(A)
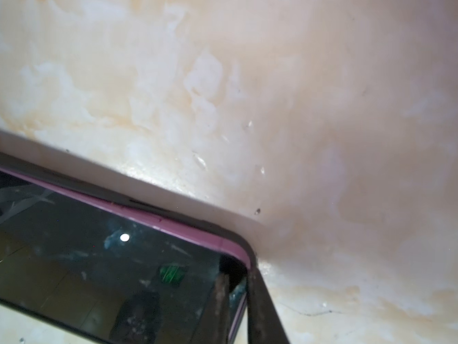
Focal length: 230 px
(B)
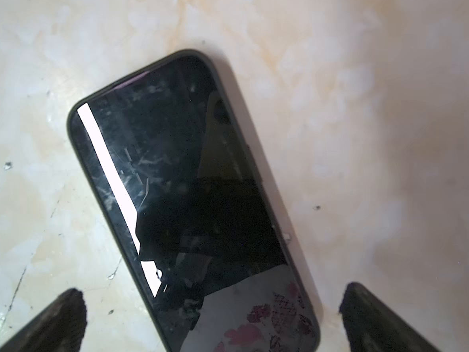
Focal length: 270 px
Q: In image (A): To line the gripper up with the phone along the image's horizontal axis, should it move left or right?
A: left
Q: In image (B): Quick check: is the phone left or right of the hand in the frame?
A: left
